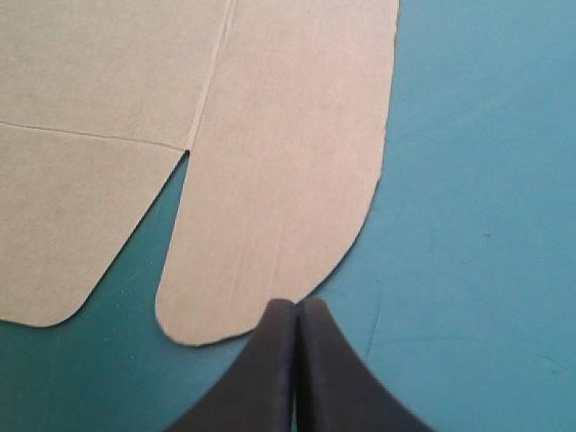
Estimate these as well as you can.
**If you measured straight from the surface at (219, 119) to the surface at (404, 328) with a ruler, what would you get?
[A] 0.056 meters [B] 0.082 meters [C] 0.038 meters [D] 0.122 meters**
D

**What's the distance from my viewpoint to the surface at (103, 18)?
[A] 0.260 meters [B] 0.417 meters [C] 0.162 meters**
A

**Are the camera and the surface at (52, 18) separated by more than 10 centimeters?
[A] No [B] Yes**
B

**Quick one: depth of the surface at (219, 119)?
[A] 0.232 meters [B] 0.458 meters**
A

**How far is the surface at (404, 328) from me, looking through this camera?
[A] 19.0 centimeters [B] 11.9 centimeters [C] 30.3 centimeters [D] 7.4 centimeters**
A

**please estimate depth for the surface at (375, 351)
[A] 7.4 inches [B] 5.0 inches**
A

